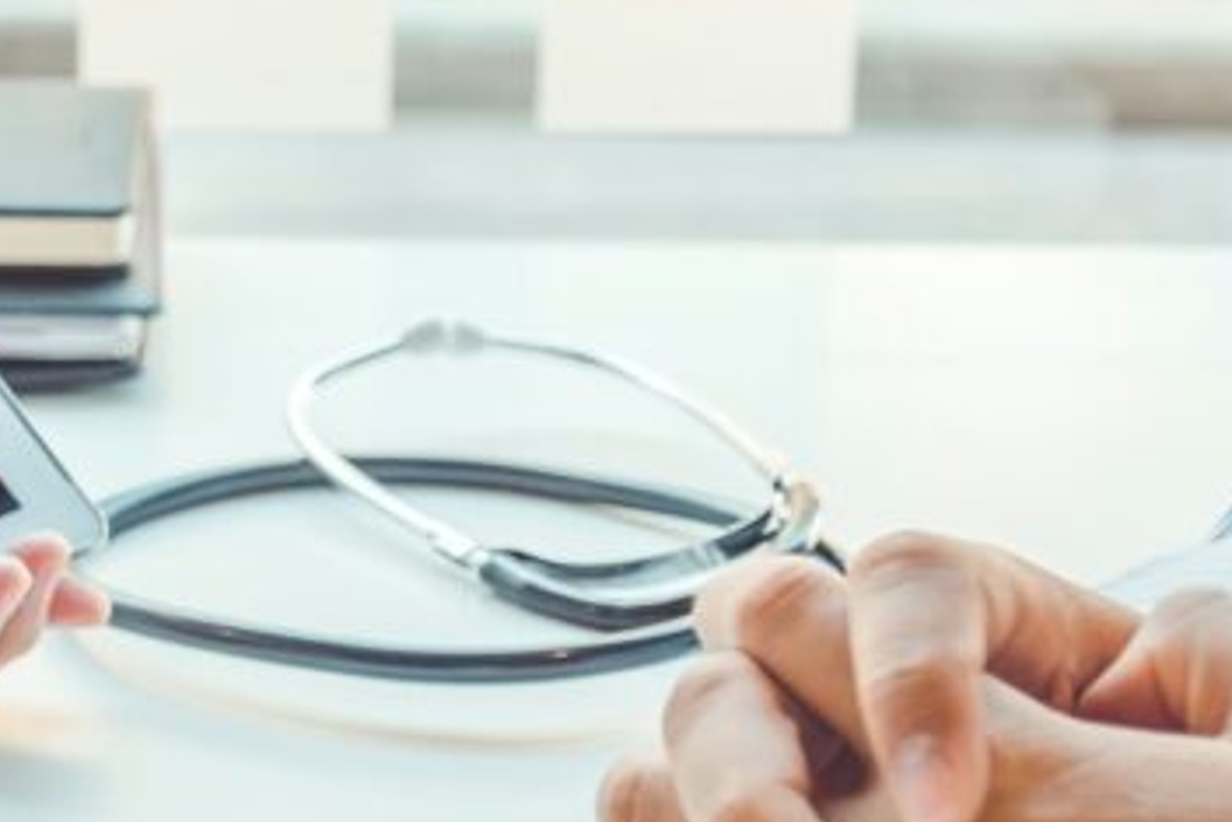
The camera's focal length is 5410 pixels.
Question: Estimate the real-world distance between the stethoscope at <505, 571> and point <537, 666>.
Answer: My estimate is 0.044m.

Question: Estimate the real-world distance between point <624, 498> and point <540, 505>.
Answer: My estimate is 0.021m.

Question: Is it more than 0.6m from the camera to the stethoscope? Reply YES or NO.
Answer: YES

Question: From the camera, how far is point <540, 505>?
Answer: Point <540, 505> sits about 1.276m away.

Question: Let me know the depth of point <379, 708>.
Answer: I'd estimate 1.143m.

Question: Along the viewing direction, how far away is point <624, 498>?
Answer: Roughly 1.265m.

